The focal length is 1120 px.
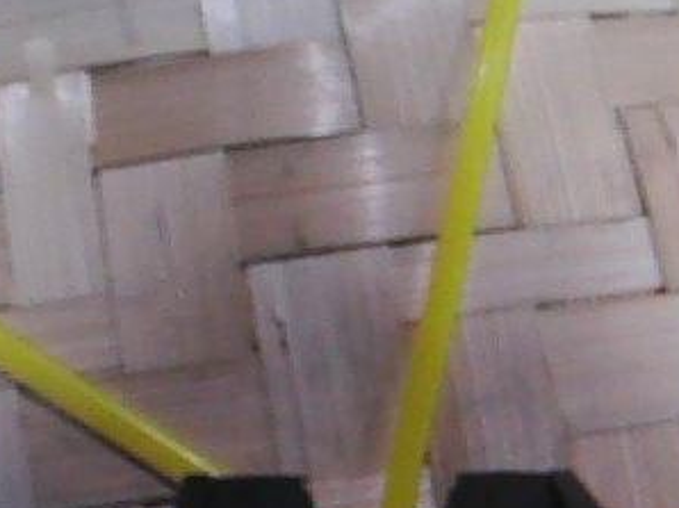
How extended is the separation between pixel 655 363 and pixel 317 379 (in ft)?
0.14

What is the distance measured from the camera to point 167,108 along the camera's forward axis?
14.3 cm

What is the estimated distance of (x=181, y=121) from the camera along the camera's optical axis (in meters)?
0.14

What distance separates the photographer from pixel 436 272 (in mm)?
140

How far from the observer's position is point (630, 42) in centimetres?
15.3

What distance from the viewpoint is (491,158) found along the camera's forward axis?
14.4 cm

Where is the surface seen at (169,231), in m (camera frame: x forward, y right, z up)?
(0.140, -0.021, 0.003)

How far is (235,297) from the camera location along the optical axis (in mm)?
138

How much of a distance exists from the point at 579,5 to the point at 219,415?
0.07 meters

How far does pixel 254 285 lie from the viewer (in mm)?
138

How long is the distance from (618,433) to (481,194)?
34 mm

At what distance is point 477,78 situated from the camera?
14.6 cm

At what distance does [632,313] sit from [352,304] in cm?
3.6

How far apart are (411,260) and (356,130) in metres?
0.02

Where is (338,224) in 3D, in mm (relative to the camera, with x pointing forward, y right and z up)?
(140, 0, 4)

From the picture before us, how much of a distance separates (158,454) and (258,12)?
58 mm

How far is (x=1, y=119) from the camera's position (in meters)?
0.14

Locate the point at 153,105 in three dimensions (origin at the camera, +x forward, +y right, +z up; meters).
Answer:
(0.144, -0.024, 0.019)
